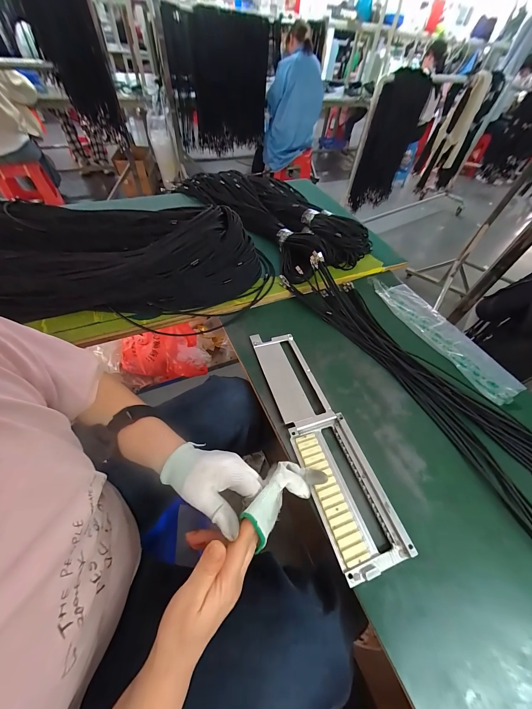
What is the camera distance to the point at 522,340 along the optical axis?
0.604 m

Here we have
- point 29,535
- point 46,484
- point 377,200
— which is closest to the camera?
point 29,535

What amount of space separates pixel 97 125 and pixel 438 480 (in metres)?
2.429

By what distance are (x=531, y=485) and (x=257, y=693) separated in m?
0.473

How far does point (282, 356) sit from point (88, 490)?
1.170 feet

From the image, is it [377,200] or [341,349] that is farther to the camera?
[377,200]

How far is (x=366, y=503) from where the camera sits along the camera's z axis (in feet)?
1.213

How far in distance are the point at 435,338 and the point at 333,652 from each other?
56.1cm

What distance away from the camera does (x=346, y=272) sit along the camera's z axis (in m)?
0.679

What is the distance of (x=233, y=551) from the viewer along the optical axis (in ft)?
0.842

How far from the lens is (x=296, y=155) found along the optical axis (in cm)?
230.4

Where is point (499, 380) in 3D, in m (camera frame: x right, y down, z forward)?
(0.468, 0.051, 0.509)

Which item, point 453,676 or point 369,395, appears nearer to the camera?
point 453,676

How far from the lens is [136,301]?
1.762ft

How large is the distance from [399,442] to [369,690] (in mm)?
614

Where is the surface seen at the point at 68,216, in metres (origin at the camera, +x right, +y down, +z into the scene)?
(-0.506, -0.353, 0.650)

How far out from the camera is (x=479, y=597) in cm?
32.2

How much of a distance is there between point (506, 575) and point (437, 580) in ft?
0.314

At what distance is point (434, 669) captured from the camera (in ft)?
0.909

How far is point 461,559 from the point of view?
347mm

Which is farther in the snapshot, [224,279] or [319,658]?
[224,279]

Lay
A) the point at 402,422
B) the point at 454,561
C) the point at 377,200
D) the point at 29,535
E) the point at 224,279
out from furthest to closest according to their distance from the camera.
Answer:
1. the point at 377,200
2. the point at 224,279
3. the point at 402,422
4. the point at 454,561
5. the point at 29,535

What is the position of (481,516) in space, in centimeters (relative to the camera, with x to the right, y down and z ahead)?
(31.7, 23.8, 37.3)
